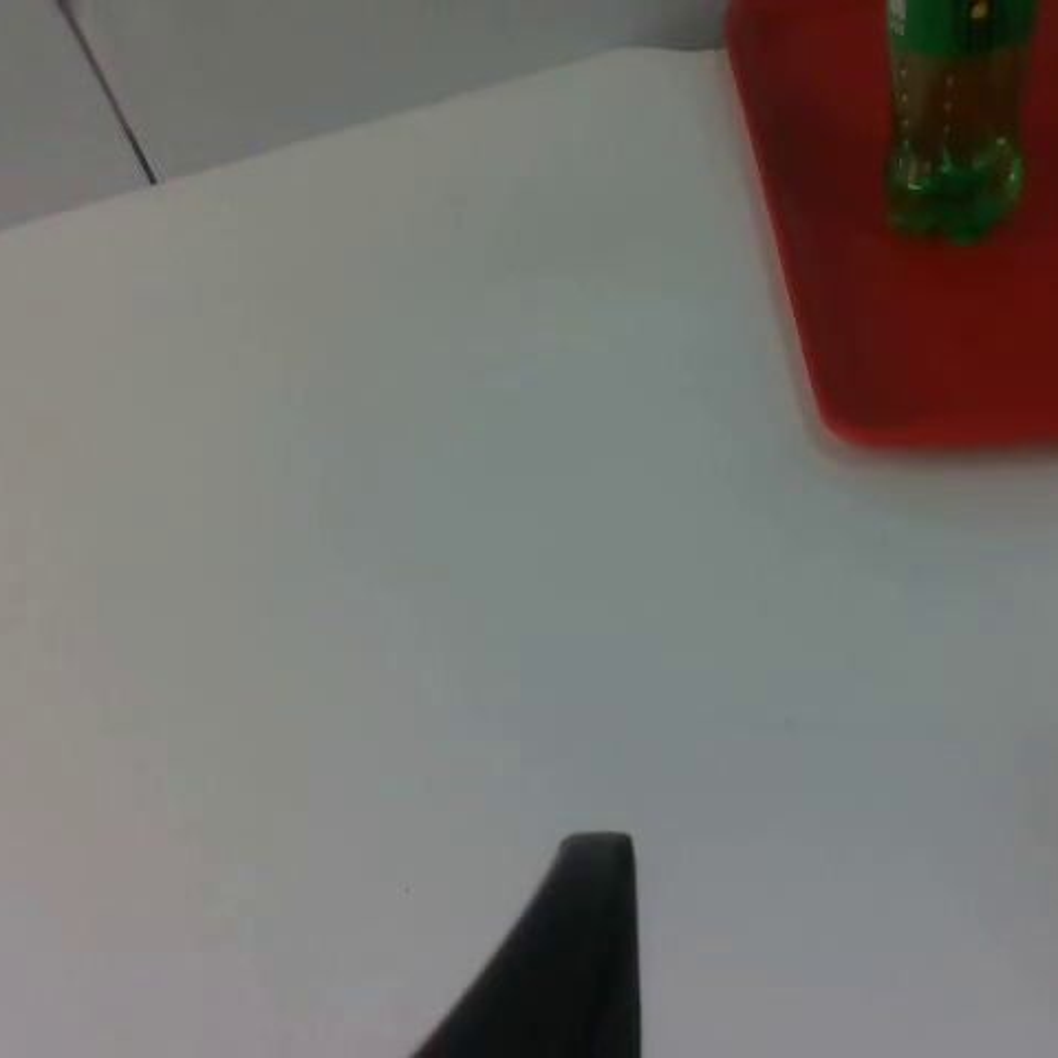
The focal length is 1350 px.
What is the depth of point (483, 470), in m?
0.565
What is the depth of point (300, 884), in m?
0.453
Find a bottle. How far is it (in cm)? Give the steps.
Pixel: (957, 49)
Opposite edges: (895, 121), (1019, 121)
Size in pixels = 1019 - 895 = 124 px
True size ≈ 5.2 cm
Depth = focal length * true size / size in pixels = 1350 * 5.2 / 124 = 56.6 cm
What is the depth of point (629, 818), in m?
0.454
